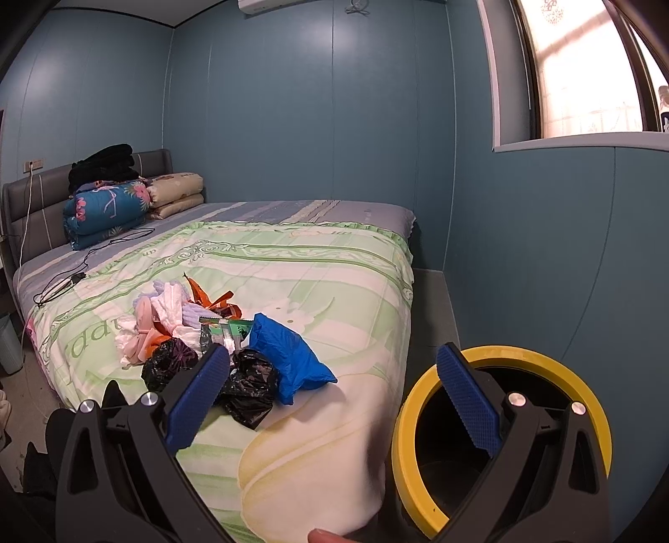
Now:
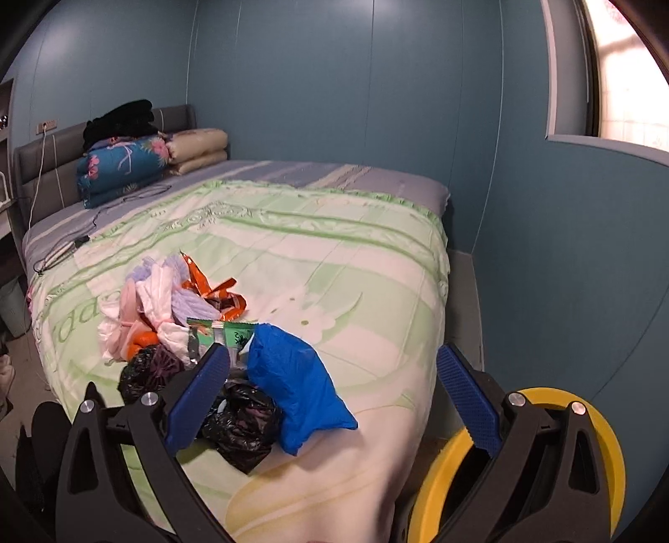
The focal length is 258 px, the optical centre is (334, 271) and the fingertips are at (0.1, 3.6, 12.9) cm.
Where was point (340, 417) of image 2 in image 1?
[323, 372]
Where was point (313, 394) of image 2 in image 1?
[301, 361]
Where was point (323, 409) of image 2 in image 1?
[310, 367]
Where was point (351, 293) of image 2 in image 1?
[325, 298]
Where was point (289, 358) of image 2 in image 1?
[282, 334]
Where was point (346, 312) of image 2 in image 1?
[322, 311]
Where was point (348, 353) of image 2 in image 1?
[326, 338]
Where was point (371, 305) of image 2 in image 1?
[342, 305]
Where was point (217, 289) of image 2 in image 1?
[217, 301]
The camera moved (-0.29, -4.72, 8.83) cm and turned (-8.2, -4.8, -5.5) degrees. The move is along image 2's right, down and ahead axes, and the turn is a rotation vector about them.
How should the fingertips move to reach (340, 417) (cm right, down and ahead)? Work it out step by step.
Same point in image 1: (323, 372)
Lens distortion: too large to triangulate
Estimated depth ≈ 18.1 cm
Right of the camera ≈ 0.5 cm
Down from the camera ≈ 11.6 cm
Offset = (right, down, depth) - fingertips = (0.5, 11.6, 18.1) - (0.1, 3.6, 12.9) = (0.4, 8.0, 5.2) cm
Is that point where the fingertips would close? no
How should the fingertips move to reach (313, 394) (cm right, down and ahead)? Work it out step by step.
Same point in image 1: (301, 361)
Lens distortion: too large to triangulate
Estimated depth ≈ 19.7 cm
Right of the camera ≈ -1.7 cm
Down from the camera ≈ 10.3 cm
Offset = (right, down, depth) - fingertips = (-1.7, 10.3, 19.7) - (0.1, 3.6, 12.9) = (-1.8, 6.7, 6.8) cm
Is that point where the fingertips would close? no
